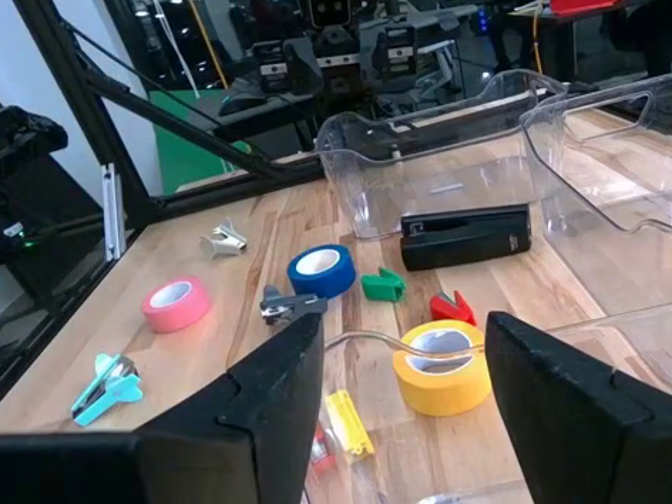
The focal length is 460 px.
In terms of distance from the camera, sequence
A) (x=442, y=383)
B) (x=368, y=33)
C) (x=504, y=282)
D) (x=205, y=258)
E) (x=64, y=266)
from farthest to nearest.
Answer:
(x=64, y=266) > (x=205, y=258) > (x=368, y=33) > (x=504, y=282) > (x=442, y=383)

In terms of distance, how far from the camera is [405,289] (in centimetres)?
39.7

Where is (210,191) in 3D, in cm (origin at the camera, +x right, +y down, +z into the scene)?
(-20.8, -10.1, 78.6)

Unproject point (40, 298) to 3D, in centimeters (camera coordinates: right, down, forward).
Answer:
(-187.7, 29.5, 305.8)

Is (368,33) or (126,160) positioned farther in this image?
(126,160)

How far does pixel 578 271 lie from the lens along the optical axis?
34.9 cm

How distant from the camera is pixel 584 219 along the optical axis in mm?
374

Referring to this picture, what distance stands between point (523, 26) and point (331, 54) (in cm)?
256.1

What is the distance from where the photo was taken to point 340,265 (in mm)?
419

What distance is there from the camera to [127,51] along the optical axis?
138.17 inches

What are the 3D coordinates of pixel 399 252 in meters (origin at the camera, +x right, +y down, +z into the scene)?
(0.064, 0.001, 0.454)

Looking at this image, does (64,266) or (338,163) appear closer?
(338,163)

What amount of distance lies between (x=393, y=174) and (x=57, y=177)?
3064 millimetres

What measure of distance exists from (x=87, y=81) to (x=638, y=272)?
69.9cm

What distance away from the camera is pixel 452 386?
0.26 metres

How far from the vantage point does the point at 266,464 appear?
0.07 metres

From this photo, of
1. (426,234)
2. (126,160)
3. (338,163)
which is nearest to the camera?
(426,234)

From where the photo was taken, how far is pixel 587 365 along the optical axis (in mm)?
74

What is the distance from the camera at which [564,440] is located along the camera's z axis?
7.0 cm

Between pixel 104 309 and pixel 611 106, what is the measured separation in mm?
722

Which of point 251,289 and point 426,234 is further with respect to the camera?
point 251,289

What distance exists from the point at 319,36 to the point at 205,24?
3.38 m

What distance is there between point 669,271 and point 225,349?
1.155 feet
